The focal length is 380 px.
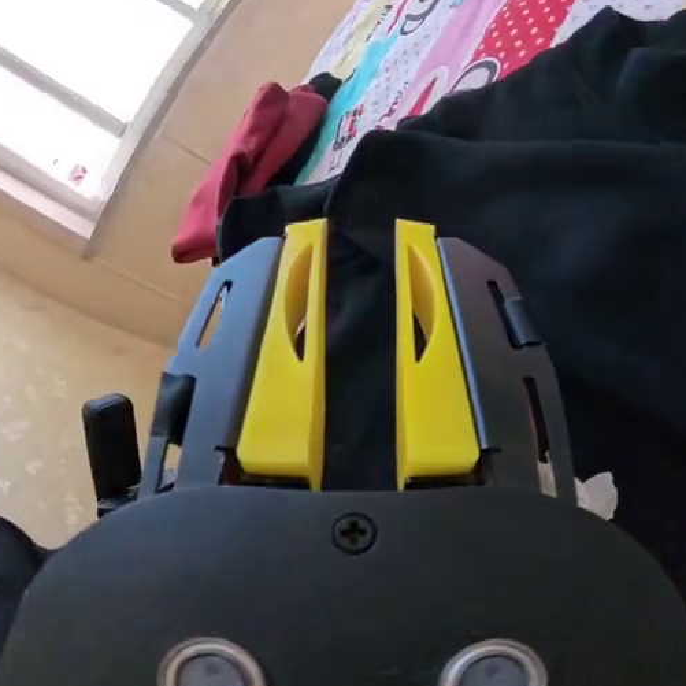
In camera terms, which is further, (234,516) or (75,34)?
(75,34)

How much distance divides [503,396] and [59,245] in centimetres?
172.8

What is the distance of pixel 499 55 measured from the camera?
1.093 ft

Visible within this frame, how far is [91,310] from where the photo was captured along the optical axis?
148.5 centimetres

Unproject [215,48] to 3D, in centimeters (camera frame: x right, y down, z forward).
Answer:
(-50.6, -107.0, 111.2)

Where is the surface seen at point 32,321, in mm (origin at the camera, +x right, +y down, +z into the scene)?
(-1213, -5, 1241)

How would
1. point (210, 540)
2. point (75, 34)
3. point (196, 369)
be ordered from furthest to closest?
point (75, 34) > point (196, 369) > point (210, 540)

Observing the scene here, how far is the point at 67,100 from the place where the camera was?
3.722 ft

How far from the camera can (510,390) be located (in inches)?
2.89

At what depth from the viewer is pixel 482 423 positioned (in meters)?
0.070

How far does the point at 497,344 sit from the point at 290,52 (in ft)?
5.133

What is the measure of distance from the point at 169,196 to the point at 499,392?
5.269ft

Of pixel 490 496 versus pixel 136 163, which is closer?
pixel 490 496

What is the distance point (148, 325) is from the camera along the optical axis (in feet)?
5.385

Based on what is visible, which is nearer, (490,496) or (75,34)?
(490,496)

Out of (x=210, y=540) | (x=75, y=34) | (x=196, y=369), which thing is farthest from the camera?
(x=75, y=34)

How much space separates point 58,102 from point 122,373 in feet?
3.810

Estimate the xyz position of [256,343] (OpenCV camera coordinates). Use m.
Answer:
(-0.019, 0.000, 0.083)

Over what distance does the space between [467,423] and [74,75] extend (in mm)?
1866

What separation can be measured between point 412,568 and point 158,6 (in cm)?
186.0

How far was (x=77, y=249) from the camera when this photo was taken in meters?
1.329

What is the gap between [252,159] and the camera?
0.625 m

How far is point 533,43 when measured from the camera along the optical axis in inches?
11.50
